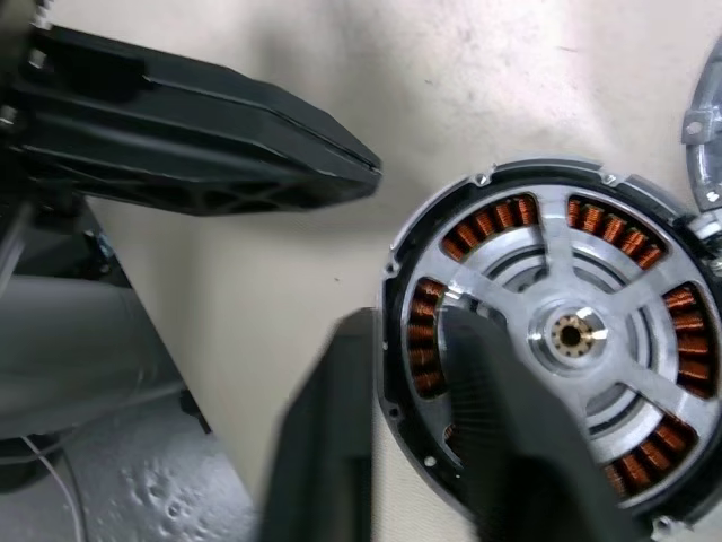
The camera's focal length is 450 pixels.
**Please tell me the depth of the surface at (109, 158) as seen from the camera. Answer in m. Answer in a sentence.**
Seen from the camera, the surface at (109, 158) lies at a depth of 0.092 meters.

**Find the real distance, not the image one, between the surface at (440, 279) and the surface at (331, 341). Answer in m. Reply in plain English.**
Straight-line distance, the surface at (440, 279) to the surface at (331, 341): 0.033 meters.

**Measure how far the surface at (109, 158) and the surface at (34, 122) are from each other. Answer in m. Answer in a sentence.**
Between the surface at (109, 158) and the surface at (34, 122), the distance is 0.018 meters.

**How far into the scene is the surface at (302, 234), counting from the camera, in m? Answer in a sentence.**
The surface at (302, 234) is at a depth of 0.143 meters.

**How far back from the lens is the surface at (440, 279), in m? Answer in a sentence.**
The range from the camera to the surface at (440, 279) is 0.101 meters.

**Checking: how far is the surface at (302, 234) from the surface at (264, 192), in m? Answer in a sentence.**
The actual distance between the surface at (302, 234) and the surface at (264, 192) is close to 0.042 meters.

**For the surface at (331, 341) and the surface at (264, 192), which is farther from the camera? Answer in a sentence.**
Between the surface at (331, 341) and the surface at (264, 192), the object deeper in the scene is the surface at (264, 192).

